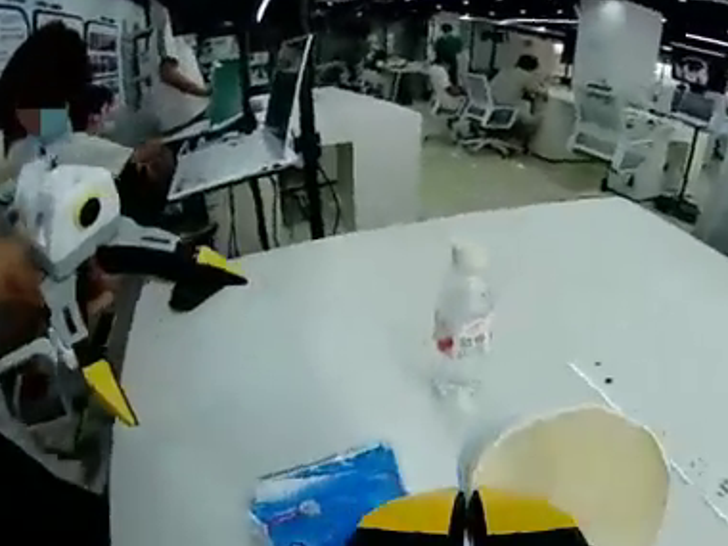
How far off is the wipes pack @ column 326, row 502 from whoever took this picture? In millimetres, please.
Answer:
~300 millimetres
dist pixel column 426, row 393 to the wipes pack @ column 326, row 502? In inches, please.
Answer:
~7.3 inches
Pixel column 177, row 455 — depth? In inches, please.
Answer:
~15.2 inches
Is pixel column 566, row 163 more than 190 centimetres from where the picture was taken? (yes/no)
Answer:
yes
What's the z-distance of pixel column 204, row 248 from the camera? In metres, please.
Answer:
~0.329 metres
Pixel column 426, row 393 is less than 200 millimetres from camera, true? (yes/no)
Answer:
no
